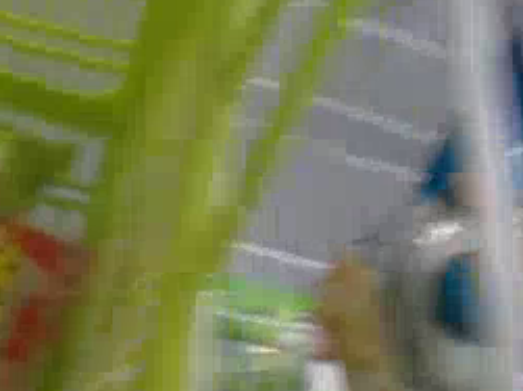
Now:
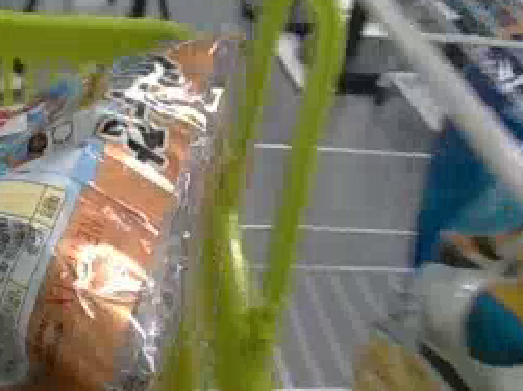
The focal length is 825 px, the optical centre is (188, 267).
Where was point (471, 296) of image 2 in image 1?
[447, 253]
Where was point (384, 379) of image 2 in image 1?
[341, 299]
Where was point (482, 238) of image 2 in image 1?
hidden
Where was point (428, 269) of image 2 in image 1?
[424, 206]
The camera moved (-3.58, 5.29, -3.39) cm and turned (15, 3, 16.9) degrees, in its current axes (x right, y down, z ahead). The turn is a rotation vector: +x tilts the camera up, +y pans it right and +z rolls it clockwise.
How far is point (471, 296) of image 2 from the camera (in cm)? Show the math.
In image 1: (447, 253)
Lens distortion: small
Corrected for the turn = (447, 253) rotated by (-15, -3, -16.9) degrees = (421, 398)
Parallax in y = 398 - 296 = 102 px
Pixels from centre = 398 - 267 = 131 px
Depth = (focal length · move down - pixels from centre · move ahead) / parallax = (825 · 5.29 - 131 · (-3.39)) / 102 = (4364.25 - (-444.09)) / 102 = 4808.34 / 102 = 47.1 cm
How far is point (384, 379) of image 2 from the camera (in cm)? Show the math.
In image 1: (341, 299)
Lens distortion: small
Corrected for the turn = (341, 299) rotated by (-15, -3, -16.9) degrees = (337, 476)
Parallax in y = 476 - 379 = 97 px
Pixels from centre = 476 - 267 = 209 px
Depth = (focal length · move down - pixels from centre · move ahead) / parallax = (825 · 5.29 - 209 · (-3.39)) / 97 = (4364.25 - (-708.51)) / 97 = 5072.76 / 97 = 52.3 cm
